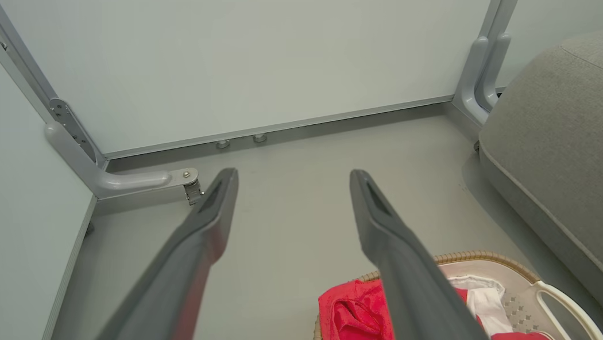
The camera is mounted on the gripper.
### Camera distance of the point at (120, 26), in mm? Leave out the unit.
479

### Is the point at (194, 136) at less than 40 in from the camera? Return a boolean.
True

